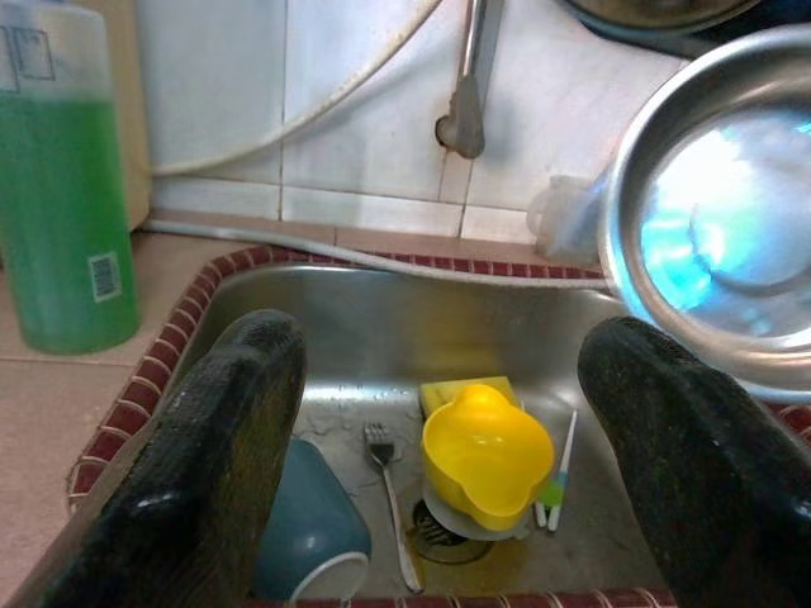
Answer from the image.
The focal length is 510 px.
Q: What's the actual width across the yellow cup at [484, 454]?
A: Around 4.2 inches
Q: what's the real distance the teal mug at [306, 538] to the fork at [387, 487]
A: Around 5.3 inches
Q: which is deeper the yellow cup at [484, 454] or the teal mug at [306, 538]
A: The yellow cup
